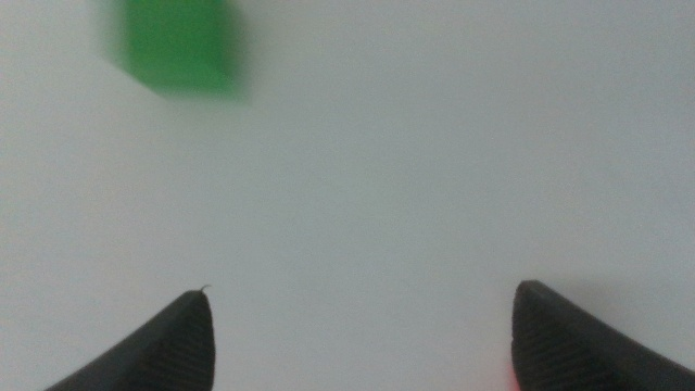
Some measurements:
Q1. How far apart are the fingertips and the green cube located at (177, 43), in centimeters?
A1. 18.8 cm

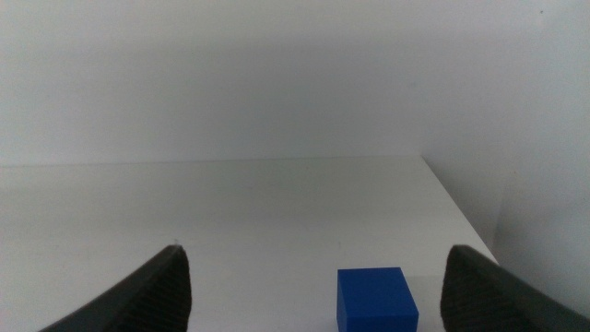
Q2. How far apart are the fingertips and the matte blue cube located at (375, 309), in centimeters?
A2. 20.1 cm

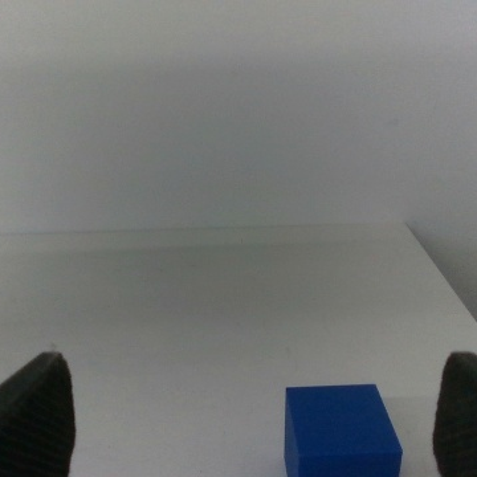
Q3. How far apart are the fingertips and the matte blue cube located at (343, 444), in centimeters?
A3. 20.1 cm

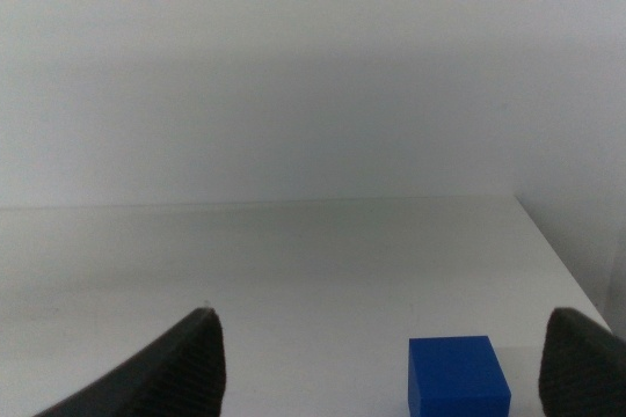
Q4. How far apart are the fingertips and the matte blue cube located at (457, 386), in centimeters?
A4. 20.2 cm

